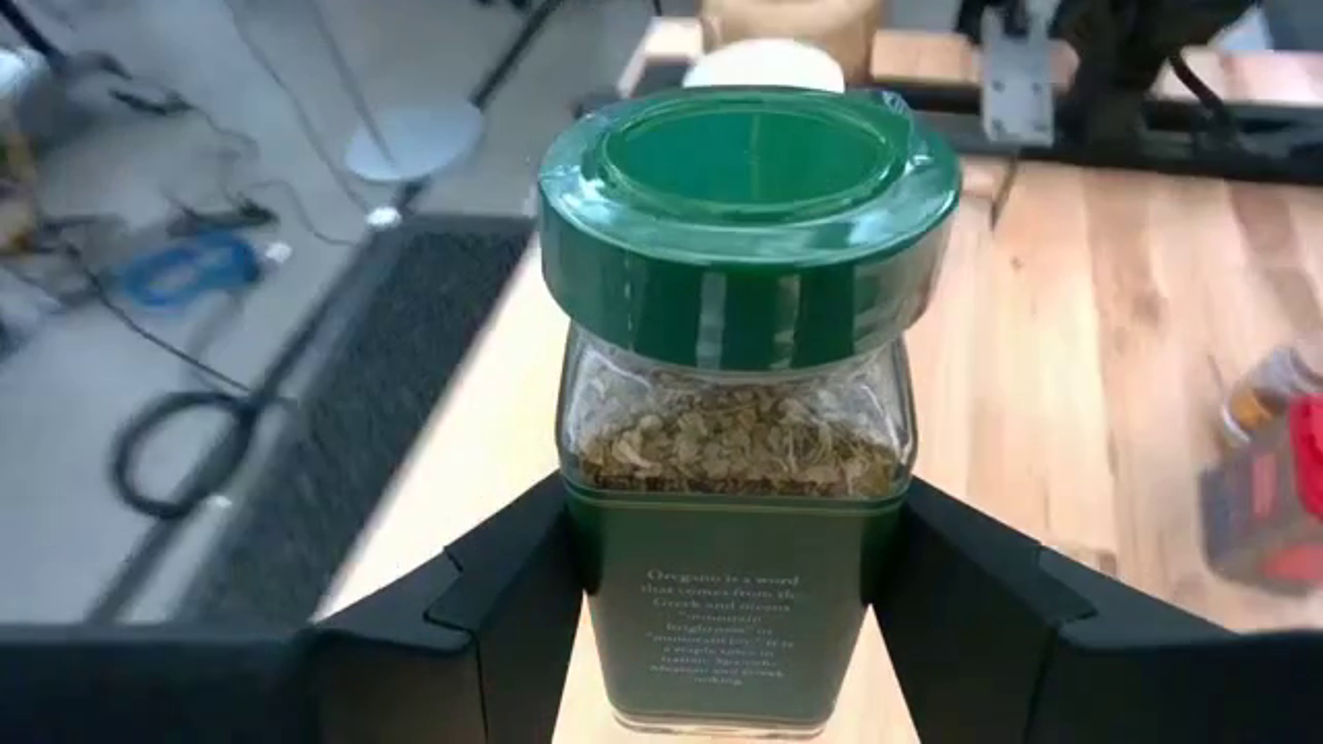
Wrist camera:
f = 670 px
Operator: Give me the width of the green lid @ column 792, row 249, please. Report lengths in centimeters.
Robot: 3.7 cm
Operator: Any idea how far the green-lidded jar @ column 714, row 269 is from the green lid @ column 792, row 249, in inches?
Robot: 0.3 in
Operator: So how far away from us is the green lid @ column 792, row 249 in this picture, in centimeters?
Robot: 5.6 cm
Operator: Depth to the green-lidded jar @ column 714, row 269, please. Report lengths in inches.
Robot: 2.2 in
